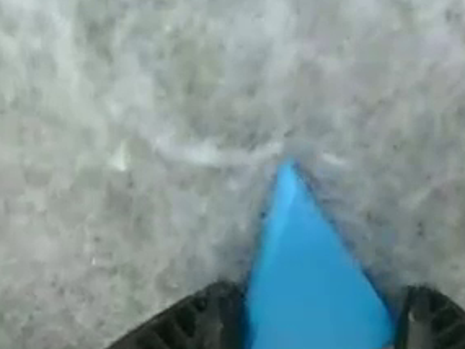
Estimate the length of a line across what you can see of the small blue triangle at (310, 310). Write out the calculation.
Physical size: about 2.3 cm
Edges: (246, 295), (392, 331)
Size in pixels = sqrt((392 - 246)^2 + (331 - 295)^2) = 150 px
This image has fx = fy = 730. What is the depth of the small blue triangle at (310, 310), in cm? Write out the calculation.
Depth = focal length * physical size / size in pixels = 730 * 2.3 / 150 = 11.2 cm
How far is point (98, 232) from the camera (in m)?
0.112
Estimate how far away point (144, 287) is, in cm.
11.5
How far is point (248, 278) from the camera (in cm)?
11.3
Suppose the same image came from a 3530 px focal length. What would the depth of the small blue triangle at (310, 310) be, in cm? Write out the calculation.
Depth = focal length * physical size / size in pixels = 3530 * 2.3 / 150 = 54.1 cm
